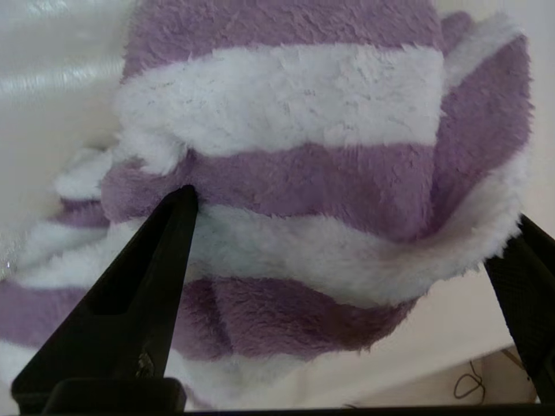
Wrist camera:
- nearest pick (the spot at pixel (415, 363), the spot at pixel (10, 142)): The spot at pixel (10, 142)
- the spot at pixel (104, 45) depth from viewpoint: 13.7 centimetres
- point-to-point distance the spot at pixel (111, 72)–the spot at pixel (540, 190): 20.2 centimetres
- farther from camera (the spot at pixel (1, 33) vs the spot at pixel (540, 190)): The spot at pixel (540, 190)
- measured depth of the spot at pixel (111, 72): 14.0 centimetres
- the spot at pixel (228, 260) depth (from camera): 11.9 centimetres
